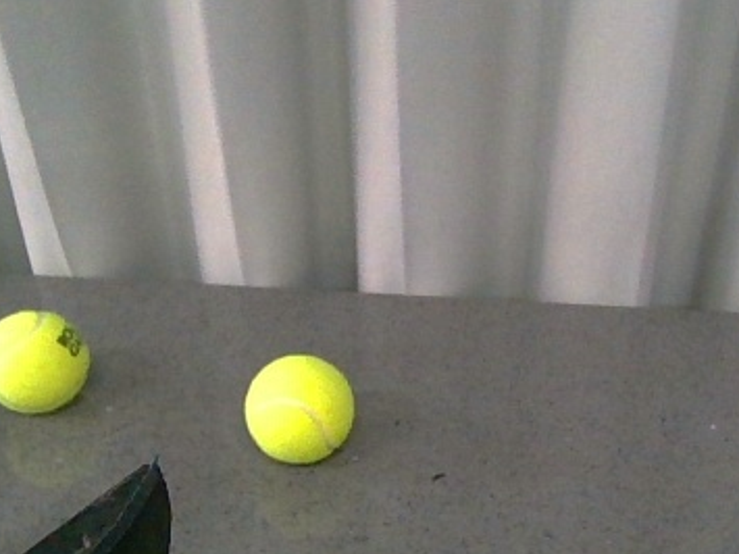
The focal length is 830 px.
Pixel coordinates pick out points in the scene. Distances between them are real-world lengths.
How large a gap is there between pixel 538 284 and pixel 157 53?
14.42 inches

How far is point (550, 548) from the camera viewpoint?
455 mm

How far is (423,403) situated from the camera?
57.9 centimetres

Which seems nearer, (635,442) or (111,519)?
(111,519)

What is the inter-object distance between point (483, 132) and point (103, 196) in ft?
1.085

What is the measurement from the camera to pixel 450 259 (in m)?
0.707

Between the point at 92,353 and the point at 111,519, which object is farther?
the point at 92,353

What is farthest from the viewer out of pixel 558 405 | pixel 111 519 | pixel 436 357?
pixel 436 357

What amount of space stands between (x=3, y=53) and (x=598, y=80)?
0.447m

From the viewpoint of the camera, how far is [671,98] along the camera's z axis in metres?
0.608

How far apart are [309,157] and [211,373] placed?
20.2cm

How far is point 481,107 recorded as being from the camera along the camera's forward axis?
0.648m

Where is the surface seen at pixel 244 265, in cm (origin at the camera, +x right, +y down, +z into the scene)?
(-10.6, -0.9, 72.1)

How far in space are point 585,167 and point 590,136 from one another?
26 millimetres

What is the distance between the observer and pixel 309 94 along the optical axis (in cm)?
67.5

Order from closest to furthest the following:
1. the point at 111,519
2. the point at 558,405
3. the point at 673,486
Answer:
1. the point at 111,519
2. the point at 673,486
3. the point at 558,405

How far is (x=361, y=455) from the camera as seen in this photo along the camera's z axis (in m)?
0.531

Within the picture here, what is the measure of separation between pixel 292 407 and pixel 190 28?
304 mm

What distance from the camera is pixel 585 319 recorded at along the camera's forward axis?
67.7cm

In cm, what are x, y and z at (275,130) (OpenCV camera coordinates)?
(-7.4, -11.7, 67.6)

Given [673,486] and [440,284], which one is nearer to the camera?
[673,486]

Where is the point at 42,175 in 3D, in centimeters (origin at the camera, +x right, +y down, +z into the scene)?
(-26.6, -8.2, 70.1)

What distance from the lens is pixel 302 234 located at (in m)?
0.730
